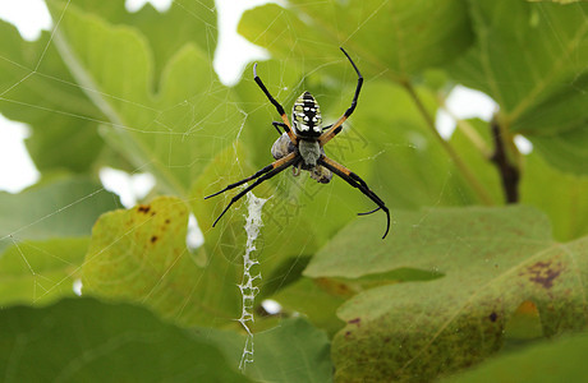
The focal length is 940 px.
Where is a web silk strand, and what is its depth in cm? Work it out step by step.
Location: (249, 273)
Edge pixels: (243, 370), (252, 193)
Apparent size = sqrt((252 - 243)^2 + (370 - 193)^2) = 177 px
Real size: about 5.5 cm
Distance = focal length * real size / apparent size = 940 * 5.5 / 177 = 29.2 cm
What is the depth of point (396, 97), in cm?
37.2
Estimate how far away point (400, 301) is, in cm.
25.1
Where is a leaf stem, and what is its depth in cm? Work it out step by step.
Location: (449, 148)
Edge pixels: (403, 81), (490, 204)
Apparent size = sqrt((490 - 403)^2 + (204 - 81)^2) = 151 px
Real size: about 5.3 cm
Distance = focal length * real size / apparent size = 940 * 5.3 / 151 = 33.0 cm
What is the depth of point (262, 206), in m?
0.339
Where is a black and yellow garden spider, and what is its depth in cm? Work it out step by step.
Location: (307, 147)
Edge pixels: (276, 142), (389, 211)
Apparent size = sqrt((389 - 276)^2 + (211 - 142)^2) = 132 px
Real size: about 4.7 cm
Distance = focal length * real size / apparent size = 940 * 4.7 / 132 = 33.5 cm
